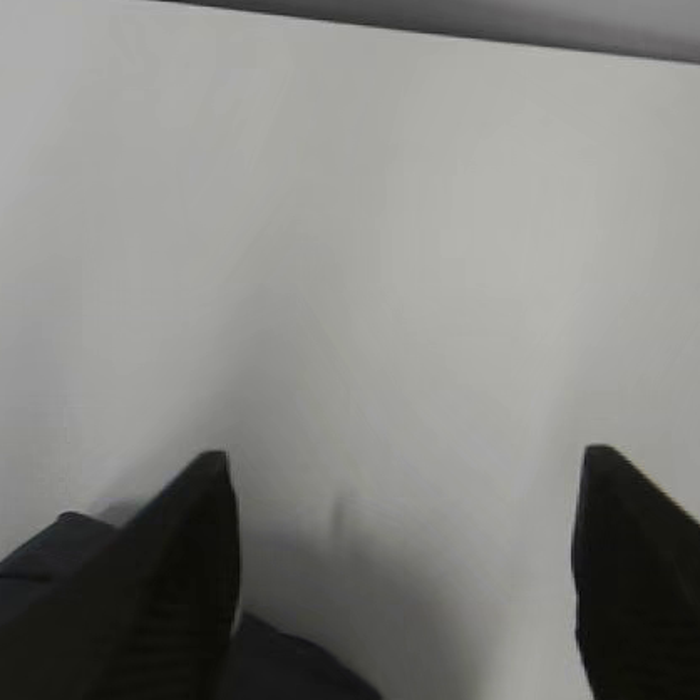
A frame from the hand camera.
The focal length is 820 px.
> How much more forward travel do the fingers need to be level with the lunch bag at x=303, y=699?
8cm.
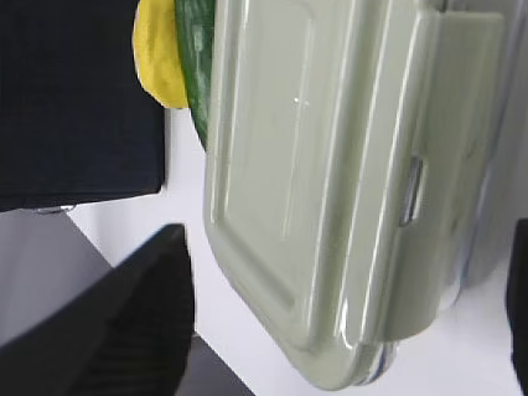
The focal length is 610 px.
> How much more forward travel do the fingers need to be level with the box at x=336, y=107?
4cm.
